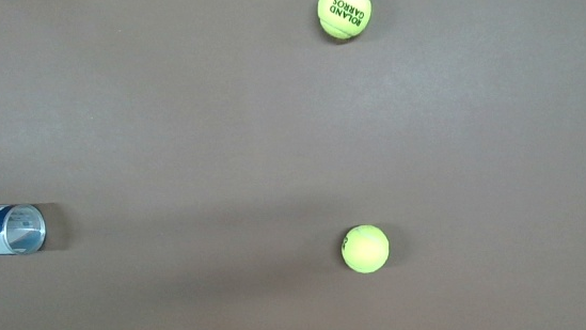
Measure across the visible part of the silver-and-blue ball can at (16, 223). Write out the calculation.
True size ≈ 7.0 cm
Edge pixels: (16, 205), (16, 254)
Apparent size = 254 − 205 = 49 px
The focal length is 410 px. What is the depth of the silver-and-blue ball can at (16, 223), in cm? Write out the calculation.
Distance = focal length × true size / apparent size = 410 × 7.0 / 49 = 58.6 cm
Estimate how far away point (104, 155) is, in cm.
61.1
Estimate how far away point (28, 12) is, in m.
0.573
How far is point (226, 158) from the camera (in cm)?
60.6
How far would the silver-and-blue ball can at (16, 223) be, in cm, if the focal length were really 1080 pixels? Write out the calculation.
Distance = focal length × true size / apparent size = 1080 × 7.0 / 49 = 154.3 cm
